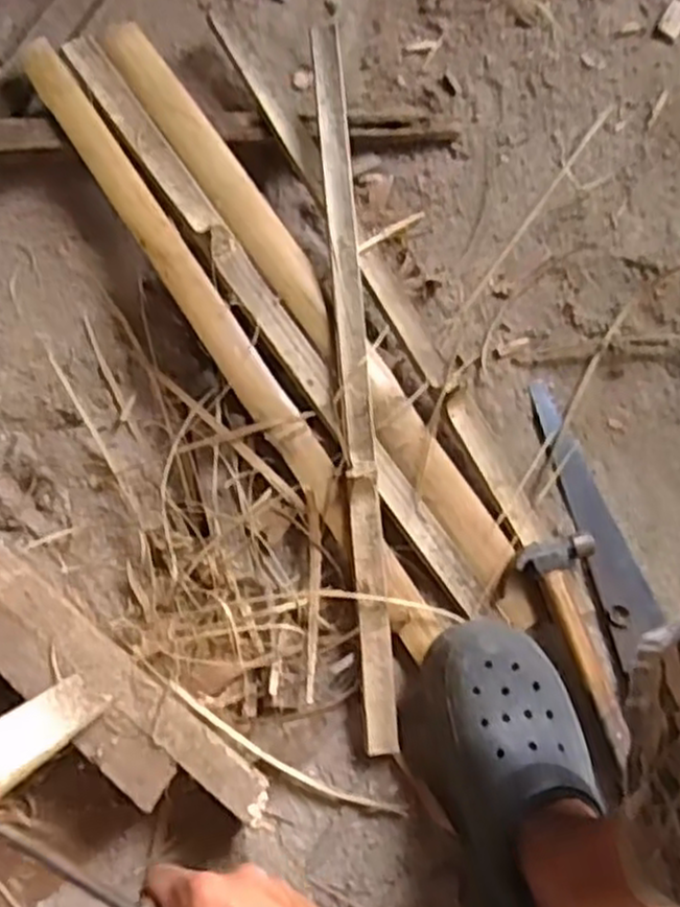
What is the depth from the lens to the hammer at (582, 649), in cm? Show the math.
Edges: (521, 550), (626, 758)
True size across the line of sight ≈ 20.6 cm
Apparent size = sqrt((626 - 521)^2 + (758 - 550)^2) = 233 px
Focal length ≈ 810 px
Distance = focal length * true size / apparent size = 810 * 20.6 / 233 = 71.6 cm
